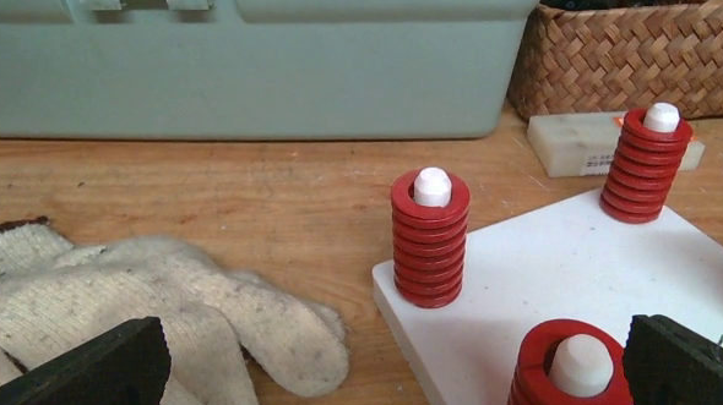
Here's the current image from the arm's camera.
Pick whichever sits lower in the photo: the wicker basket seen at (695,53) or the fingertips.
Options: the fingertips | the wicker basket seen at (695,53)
the fingertips
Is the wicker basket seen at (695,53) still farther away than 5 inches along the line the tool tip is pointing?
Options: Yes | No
Yes
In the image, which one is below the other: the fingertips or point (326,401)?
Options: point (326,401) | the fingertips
point (326,401)
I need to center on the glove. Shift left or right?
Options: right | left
left
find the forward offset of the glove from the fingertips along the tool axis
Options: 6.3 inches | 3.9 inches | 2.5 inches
2.5 inches
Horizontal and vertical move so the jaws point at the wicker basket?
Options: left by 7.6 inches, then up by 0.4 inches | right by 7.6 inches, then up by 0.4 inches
right by 7.6 inches, then up by 0.4 inches
